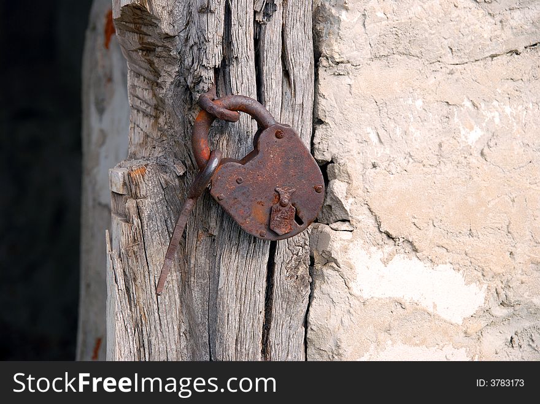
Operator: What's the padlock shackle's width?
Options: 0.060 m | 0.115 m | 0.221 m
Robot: 0.060 m
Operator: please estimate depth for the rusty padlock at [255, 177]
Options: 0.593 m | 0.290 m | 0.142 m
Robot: 0.593 m
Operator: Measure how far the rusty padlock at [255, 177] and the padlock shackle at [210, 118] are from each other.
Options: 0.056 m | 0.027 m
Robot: 0.056 m
